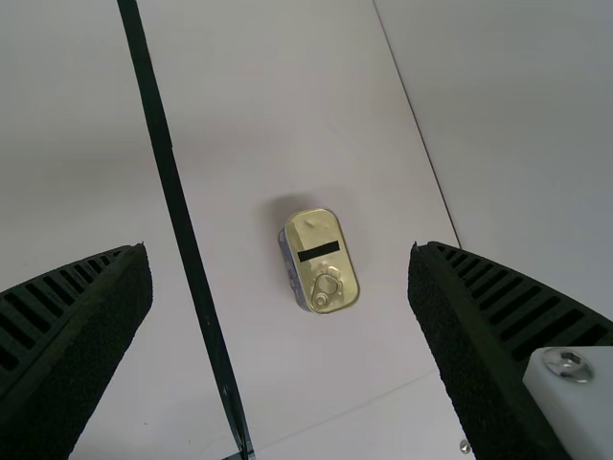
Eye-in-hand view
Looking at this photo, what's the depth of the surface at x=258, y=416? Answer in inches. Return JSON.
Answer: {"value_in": 14.2}
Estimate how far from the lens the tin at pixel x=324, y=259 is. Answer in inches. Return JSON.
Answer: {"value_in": 14.4}
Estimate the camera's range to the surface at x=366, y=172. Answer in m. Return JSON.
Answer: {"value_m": 0.450}
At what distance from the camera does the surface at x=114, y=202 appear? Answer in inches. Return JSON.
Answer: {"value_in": 14.3}
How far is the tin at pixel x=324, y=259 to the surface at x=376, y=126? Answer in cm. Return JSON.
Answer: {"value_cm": 20.0}
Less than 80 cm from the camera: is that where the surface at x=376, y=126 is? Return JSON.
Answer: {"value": true}
